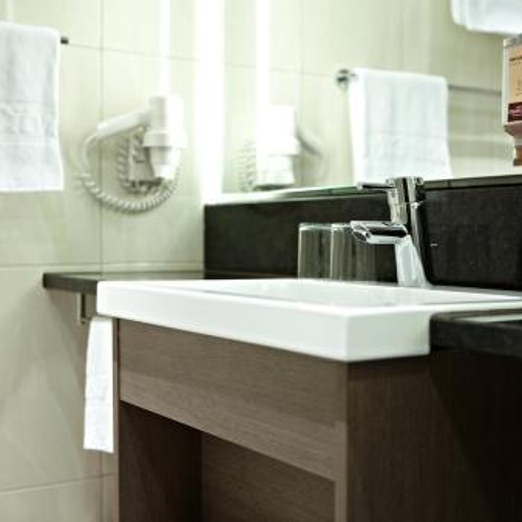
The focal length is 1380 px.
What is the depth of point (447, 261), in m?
2.46
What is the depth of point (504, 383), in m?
2.05
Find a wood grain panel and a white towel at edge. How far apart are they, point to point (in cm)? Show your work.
Wood grain panel: pixel (240, 393), depth: about 210.1 cm
White towel at edge: pixel (99, 386), depth: about 274.4 cm
Difference across the image: about 29.2 cm
Depth difference = 274.4 - 210.1 = 64.3 cm
Distance = sqrt(difference across the image^2 + depth difference^2) = sqrt(29.2^2 + 64.3^2) = 70.6 cm
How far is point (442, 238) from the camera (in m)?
2.46
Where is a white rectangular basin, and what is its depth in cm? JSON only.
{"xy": [314, 312], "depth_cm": 191.1}
